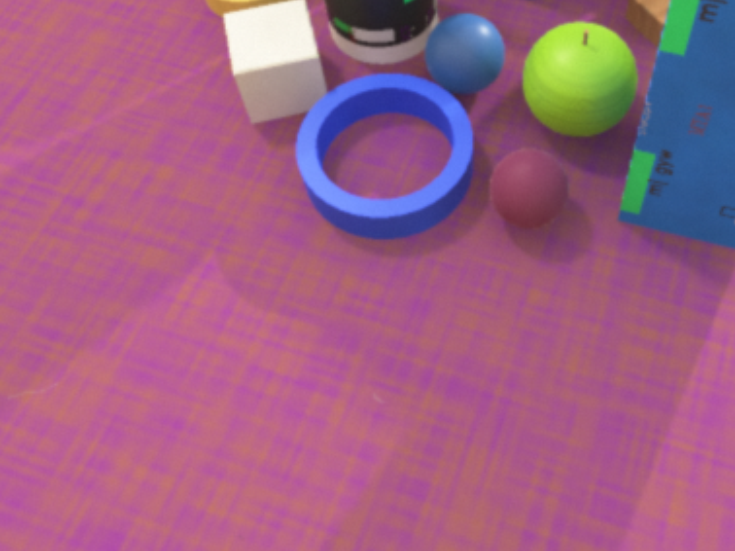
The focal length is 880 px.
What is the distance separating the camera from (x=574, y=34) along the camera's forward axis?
17.95 inches

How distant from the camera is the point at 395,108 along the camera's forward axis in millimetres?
513

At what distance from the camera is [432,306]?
0.457m

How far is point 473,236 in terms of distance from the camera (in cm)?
47.3

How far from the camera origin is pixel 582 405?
424 millimetres

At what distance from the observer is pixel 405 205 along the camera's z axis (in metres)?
0.459

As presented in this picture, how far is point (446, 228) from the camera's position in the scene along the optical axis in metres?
0.478

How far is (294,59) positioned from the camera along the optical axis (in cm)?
48.4

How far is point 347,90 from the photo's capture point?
1.637ft
